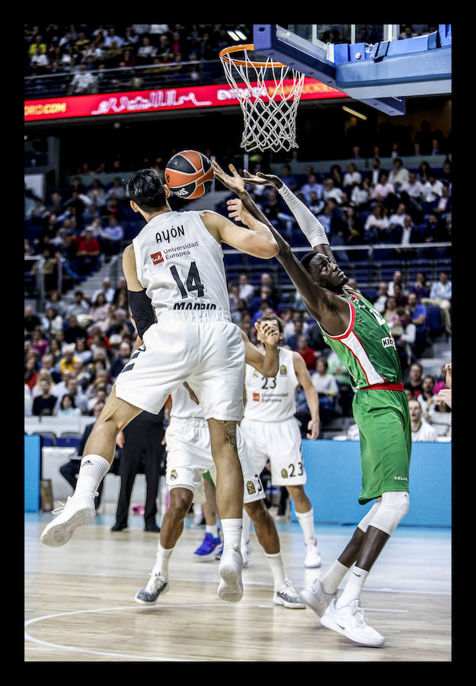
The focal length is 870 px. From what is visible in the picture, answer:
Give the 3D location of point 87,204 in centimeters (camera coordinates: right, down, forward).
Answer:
(-363, -335, 2109)

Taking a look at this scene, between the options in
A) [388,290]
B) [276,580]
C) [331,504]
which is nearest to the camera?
[276,580]

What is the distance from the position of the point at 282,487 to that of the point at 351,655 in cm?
761

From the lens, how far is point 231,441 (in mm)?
4742

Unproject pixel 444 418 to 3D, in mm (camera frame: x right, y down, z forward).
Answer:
(3044, 1106, 12844)

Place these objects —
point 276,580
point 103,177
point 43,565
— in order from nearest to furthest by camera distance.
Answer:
point 276,580 < point 43,565 < point 103,177

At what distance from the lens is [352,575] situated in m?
5.09

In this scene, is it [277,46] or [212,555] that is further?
[212,555]

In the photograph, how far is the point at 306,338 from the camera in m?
15.2

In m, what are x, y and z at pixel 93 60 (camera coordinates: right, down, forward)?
(-3.53, -6.87, 21.22)

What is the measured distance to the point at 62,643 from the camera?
494 centimetres

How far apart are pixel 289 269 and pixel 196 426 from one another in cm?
242

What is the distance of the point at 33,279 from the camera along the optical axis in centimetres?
1975

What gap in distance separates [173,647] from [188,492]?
179 centimetres

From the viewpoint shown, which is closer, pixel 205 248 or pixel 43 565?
pixel 205 248

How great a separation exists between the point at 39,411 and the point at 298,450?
756cm

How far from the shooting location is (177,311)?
471 cm

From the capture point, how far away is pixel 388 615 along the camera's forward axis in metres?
6.05

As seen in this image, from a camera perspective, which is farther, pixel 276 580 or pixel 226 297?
pixel 276 580

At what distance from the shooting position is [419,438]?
1146 cm

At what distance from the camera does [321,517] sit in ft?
37.6

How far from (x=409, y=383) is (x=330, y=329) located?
896cm

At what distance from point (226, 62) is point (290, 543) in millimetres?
5398
